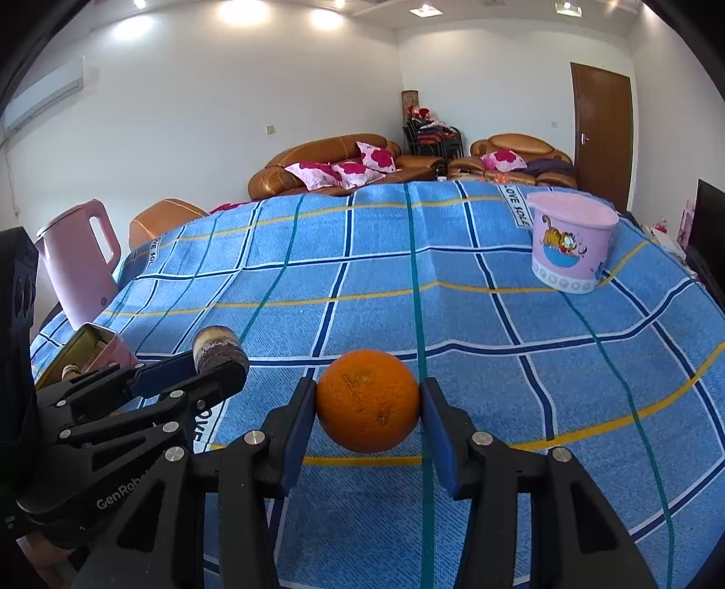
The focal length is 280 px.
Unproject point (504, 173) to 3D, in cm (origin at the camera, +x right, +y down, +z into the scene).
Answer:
(145.2, -145.6, 239.6)

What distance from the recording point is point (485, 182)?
0.338 meters

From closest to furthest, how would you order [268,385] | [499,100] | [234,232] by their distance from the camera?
[268,385]
[234,232]
[499,100]

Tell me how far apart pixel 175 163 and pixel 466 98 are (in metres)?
3.718

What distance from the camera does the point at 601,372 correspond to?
147 mm

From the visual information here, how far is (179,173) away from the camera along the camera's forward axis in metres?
1.725

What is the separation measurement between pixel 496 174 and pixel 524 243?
274.8 centimetres

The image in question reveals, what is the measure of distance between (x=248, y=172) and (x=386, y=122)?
87.41 inches

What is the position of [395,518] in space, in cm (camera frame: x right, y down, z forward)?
(1.4, 10.0, 10.7)

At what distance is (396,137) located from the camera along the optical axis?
352.9 cm

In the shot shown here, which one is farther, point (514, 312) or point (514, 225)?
point (514, 225)

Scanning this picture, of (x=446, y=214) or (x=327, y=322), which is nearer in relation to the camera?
(x=327, y=322)

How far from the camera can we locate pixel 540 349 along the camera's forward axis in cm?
17.7

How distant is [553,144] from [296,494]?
4.221 meters

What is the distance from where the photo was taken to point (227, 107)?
5.818ft

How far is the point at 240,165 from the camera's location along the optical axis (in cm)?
212.9

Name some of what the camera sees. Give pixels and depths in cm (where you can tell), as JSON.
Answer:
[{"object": "brown door", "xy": [601, 132]}, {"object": "pink kettle", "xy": [79, 258]}, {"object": "pink cartoon bucket", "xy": [571, 240], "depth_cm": 19.7}]

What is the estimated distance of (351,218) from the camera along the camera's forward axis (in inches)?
13.58
